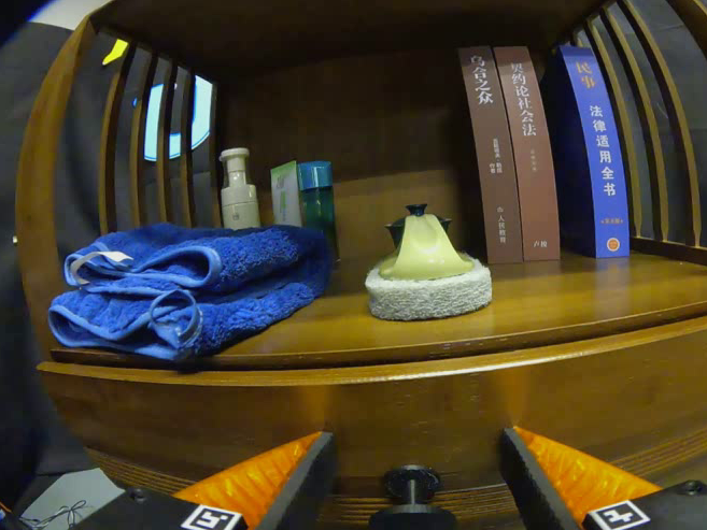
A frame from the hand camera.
Q1. What's the range from the camera to the drawer at (421, 411), in cm?
A1. 12.4 cm.

Q2. farther from camera: point (655, 272) or point (505, 133)?
A2. Point (505, 133).

Q3. Identify the one closer to the camera: point (286, 321) or the countertop at (582, 297).
A3. The countertop at (582, 297).

Q4. Next: point (152, 425) or point (574, 268), which is closer to the camera?
A4. Point (152, 425).

Q5. Find the depth of point (307, 327). (in cm)
A5. 19.6 cm.

Q6. What's the range from the camera to point (522, 205), in cm?
A6. 30.2 cm.

Q7. How much is the distance from point (655, 272) to the countertop at (582, 297), in cm?
A7. 9.8 cm.

